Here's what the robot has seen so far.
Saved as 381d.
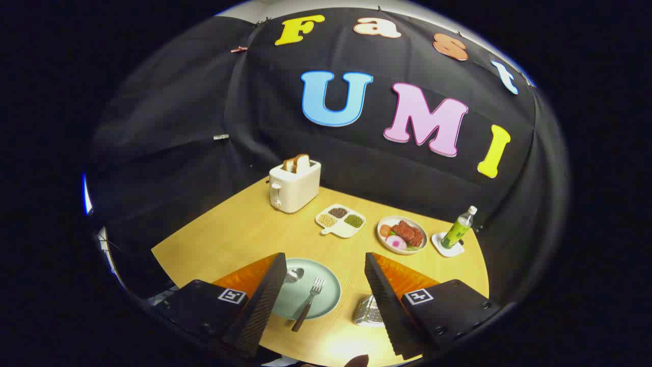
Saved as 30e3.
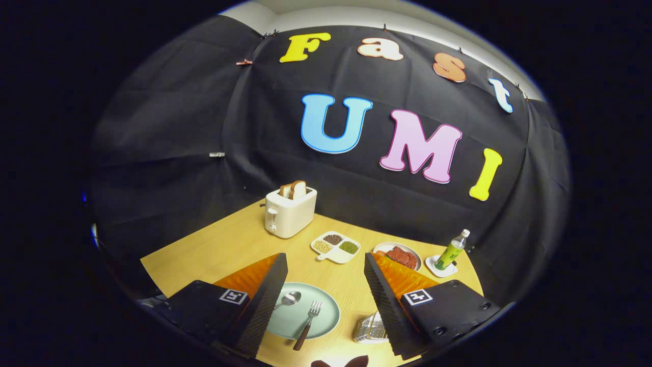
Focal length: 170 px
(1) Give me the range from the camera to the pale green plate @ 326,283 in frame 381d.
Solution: 353 mm
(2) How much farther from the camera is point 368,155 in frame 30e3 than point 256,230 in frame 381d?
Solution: 196 mm
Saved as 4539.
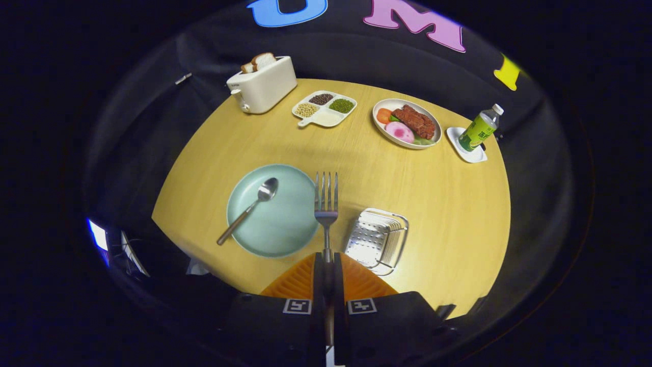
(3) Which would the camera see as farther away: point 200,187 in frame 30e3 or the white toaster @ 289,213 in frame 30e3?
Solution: point 200,187 in frame 30e3
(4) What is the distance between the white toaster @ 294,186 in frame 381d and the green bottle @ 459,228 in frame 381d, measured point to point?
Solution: 589 mm
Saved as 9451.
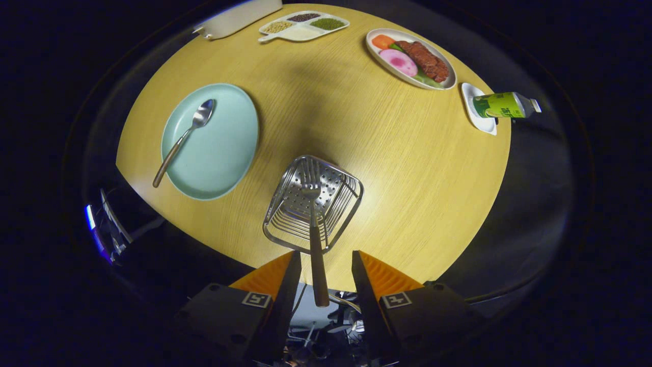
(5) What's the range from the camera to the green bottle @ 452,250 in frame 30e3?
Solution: 423 mm
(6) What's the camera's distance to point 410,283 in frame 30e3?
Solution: 84 mm
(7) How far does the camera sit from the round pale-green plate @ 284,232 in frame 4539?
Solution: 300 mm
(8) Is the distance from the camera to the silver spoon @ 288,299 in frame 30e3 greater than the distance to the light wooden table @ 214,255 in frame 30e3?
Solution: no
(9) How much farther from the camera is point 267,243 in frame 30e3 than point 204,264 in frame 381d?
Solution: 202 mm
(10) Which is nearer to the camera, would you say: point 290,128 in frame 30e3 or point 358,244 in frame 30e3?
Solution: point 358,244 in frame 30e3
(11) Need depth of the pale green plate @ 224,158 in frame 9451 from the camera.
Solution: 215 mm
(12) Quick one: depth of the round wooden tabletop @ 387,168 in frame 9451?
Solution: 244 mm
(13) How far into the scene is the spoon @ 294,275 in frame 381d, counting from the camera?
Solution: 360 mm
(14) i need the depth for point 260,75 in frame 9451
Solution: 190 mm
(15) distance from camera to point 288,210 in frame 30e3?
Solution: 534 mm
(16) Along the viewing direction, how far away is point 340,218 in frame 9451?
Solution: 259 mm
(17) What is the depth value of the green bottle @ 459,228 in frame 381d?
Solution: 417 mm
